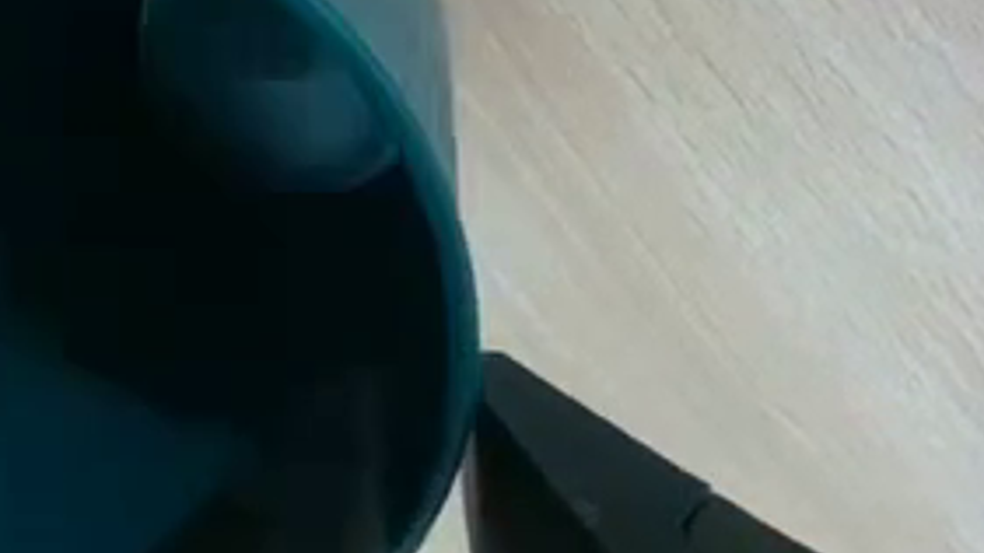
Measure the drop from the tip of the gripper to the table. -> approx. 9.9 centimeters
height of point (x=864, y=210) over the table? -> approx. 0.0 centimeters
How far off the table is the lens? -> approx. 19.6 centimeters
